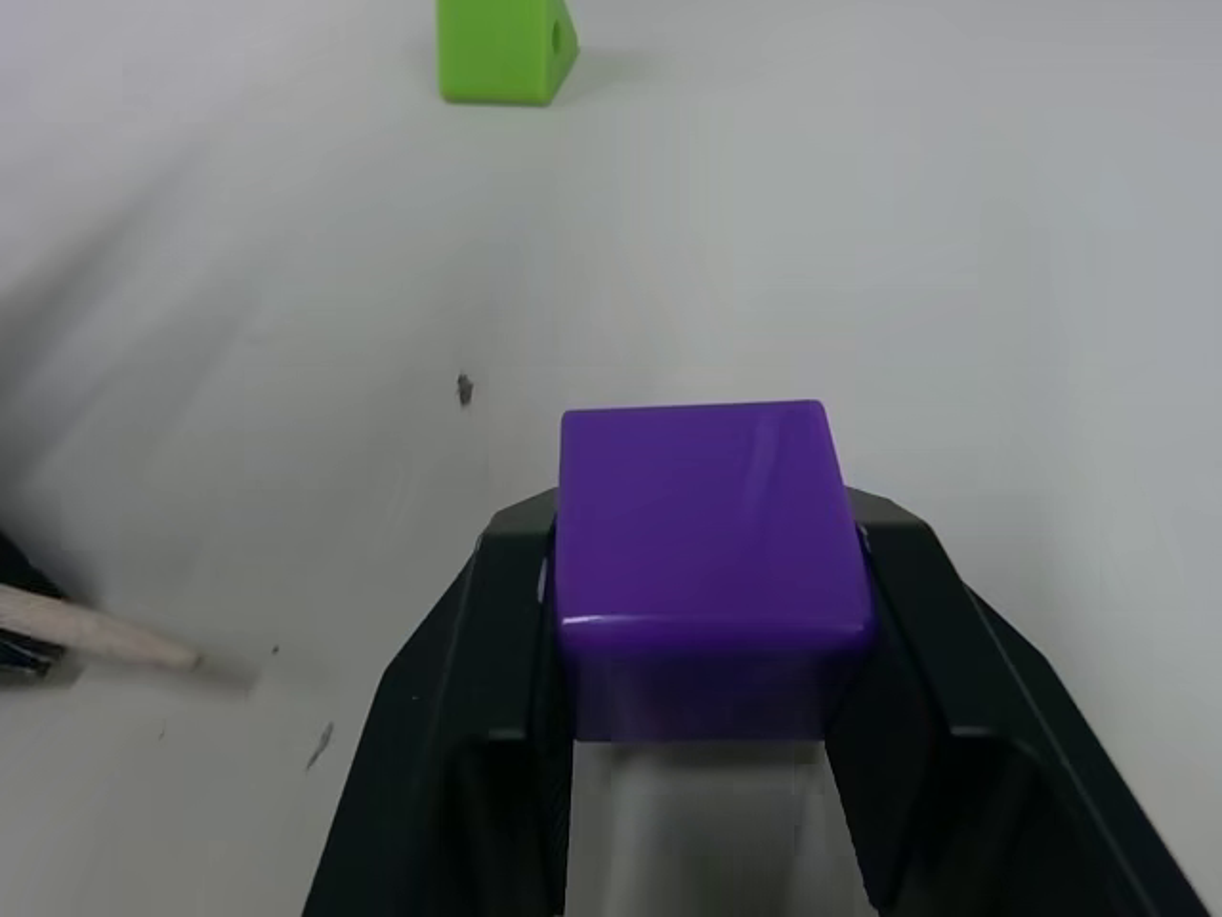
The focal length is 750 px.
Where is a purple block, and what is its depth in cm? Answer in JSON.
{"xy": [715, 587], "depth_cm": 6.9}
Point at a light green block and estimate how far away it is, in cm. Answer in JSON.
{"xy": [503, 48], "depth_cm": 19.6}
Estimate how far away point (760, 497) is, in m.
0.074
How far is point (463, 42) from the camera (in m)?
0.197
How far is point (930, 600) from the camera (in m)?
0.064
